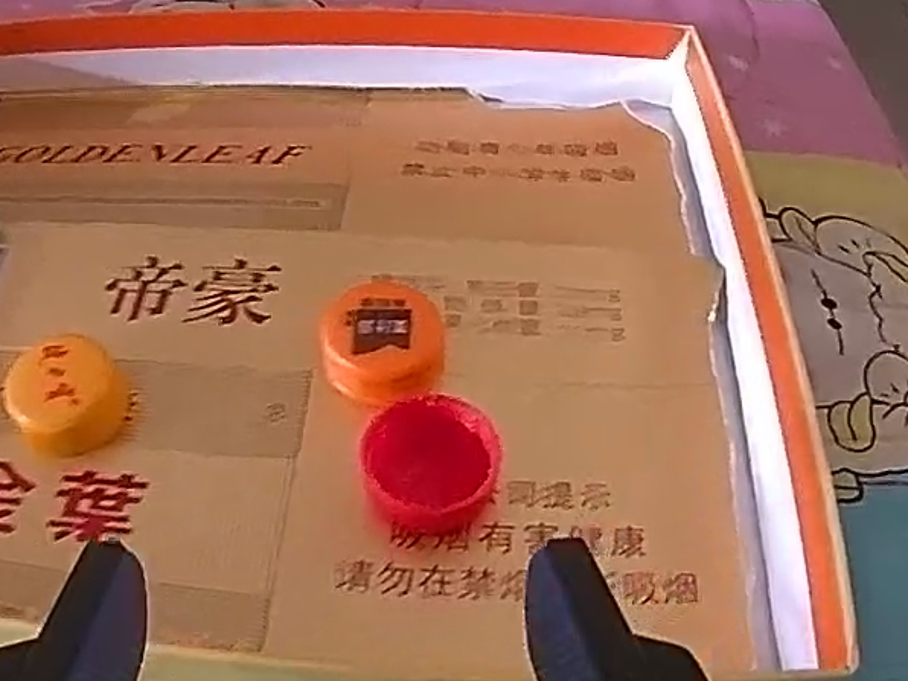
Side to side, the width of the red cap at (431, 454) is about 31 mm.
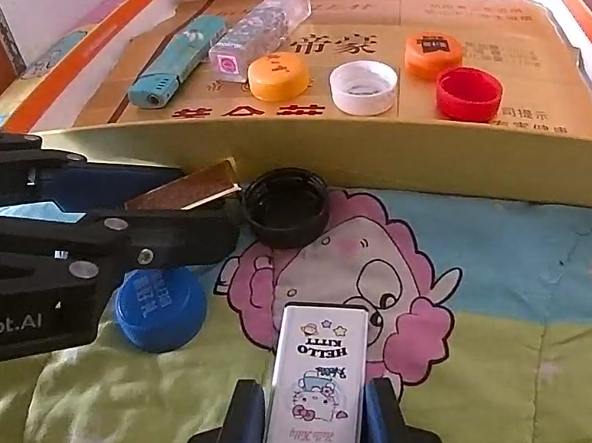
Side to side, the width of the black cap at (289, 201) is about 30 mm.
